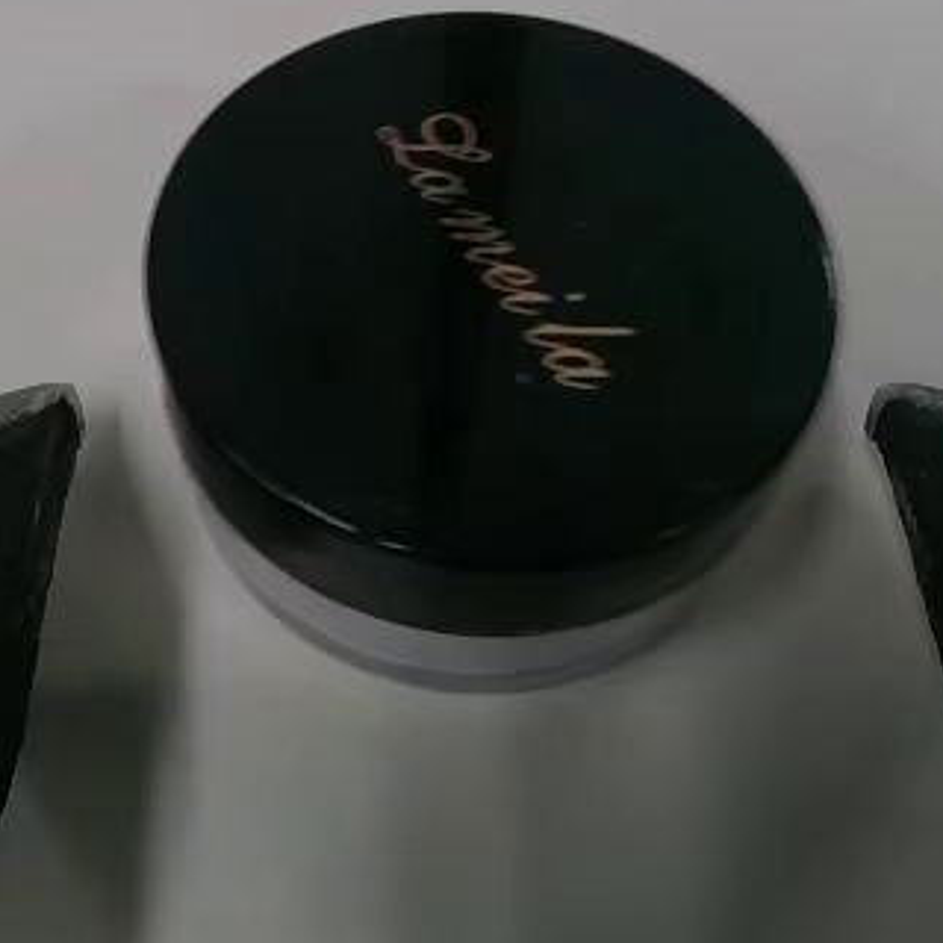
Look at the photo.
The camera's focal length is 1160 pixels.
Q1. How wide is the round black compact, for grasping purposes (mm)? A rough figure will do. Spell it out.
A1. Forty-nine millimetres.

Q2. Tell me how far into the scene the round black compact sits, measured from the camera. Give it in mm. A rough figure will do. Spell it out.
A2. Eighty-four millimetres.

